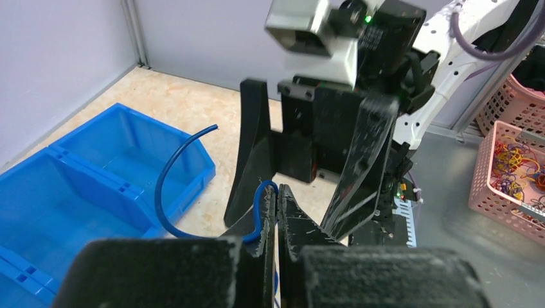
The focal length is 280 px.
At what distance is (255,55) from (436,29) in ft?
1.88

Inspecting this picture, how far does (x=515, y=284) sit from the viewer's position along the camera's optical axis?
51.6cm

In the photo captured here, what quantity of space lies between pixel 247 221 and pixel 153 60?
0.99 metres

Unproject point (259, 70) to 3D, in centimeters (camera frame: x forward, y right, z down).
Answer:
(86.3, -5.5, -25.9)

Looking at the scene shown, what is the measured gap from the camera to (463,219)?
1.999 ft

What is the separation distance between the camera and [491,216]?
605 mm

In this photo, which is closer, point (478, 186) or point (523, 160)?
point (478, 186)

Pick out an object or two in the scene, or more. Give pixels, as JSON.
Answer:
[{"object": "dark blue cable", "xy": [159, 191]}]

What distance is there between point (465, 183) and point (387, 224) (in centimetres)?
28.0

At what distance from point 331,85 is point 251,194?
0.11 metres

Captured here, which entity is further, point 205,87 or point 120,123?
point 205,87

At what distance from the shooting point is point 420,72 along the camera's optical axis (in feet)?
0.98

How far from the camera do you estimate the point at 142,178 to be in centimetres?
58.2

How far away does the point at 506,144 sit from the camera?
734mm

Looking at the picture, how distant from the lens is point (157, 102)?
2.500ft

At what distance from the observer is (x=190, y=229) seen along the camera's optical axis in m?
0.52

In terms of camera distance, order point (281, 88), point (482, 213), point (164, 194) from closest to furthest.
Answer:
point (281, 88) → point (164, 194) → point (482, 213)

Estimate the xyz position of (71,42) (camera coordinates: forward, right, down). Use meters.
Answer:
(0.665, -0.499, -0.270)
